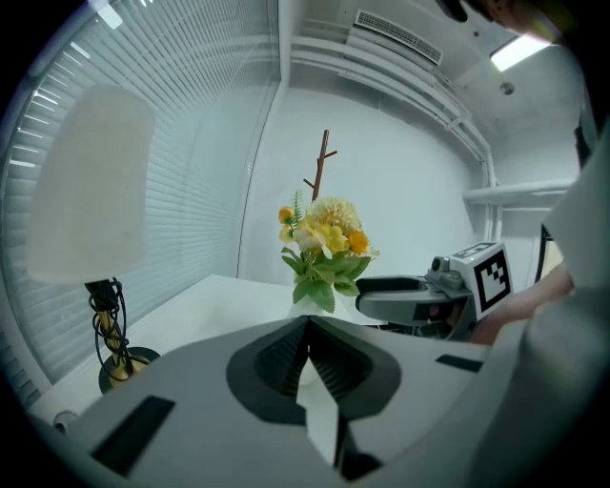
[request] Quick check: how far is the point at x=427, y=203 from the flowers at x=324, y=234 (feet)? Tell me briefly.
[reply] The distance of the point at x=427, y=203 from the flowers at x=324, y=234 is about 6.6 ft.
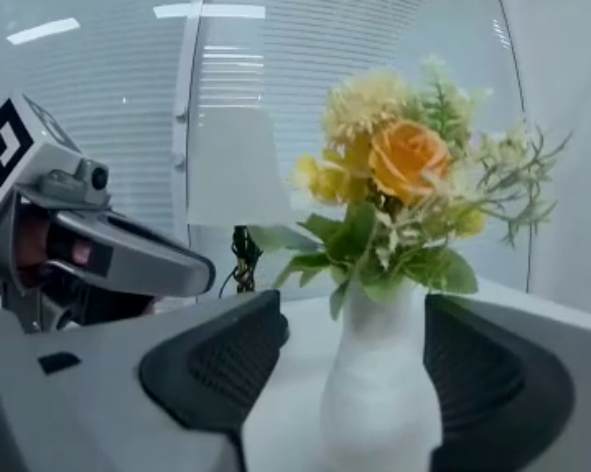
[request] Quick check: how far is the point at x=315, y=63 from the point at x=125, y=186 (feet)? Tell me briefly.
[reply] The distance of the point at x=315, y=63 from the point at x=125, y=186 is about 1.8 ft.
